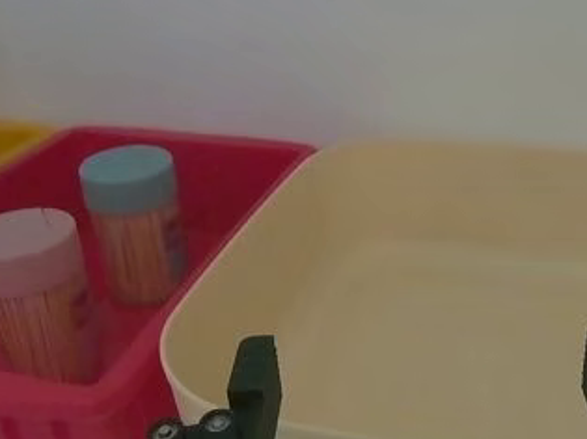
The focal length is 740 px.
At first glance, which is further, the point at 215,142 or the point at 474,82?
the point at 215,142

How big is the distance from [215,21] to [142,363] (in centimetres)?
25.9

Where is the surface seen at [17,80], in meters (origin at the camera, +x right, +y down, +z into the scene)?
(-0.193, -0.099, 0.546)

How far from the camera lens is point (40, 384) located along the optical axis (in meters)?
0.284

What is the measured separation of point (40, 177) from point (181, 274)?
117mm

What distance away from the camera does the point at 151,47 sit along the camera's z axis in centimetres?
49.8

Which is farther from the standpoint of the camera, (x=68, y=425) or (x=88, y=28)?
(x=88, y=28)

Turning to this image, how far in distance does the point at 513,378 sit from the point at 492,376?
0.034 ft

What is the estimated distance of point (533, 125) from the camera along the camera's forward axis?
43.2 centimetres

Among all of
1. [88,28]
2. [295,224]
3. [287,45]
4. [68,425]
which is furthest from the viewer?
[88,28]

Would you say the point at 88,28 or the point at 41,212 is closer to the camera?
the point at 41,212

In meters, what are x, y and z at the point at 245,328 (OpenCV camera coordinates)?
(-0.022, 0.051, 0.358)

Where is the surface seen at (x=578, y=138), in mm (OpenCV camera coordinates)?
(172, -49, 426)

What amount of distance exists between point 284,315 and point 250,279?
0.051 metres

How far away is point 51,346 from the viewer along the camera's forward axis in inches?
14.36

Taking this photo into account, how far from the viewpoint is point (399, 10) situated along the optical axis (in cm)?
43.0

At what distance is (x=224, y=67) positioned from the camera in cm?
48.7

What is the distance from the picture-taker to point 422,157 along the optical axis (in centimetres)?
44.9

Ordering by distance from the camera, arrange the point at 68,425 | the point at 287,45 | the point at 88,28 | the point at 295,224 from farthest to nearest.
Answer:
the point at 88,28 > the point at 287,45 > the point at 295,224 > the point at 68,425

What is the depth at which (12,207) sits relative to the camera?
46.7cm

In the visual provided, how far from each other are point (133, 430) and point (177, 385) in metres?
0.042

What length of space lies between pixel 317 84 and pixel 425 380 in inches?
7.93

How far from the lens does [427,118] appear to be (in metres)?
0.454
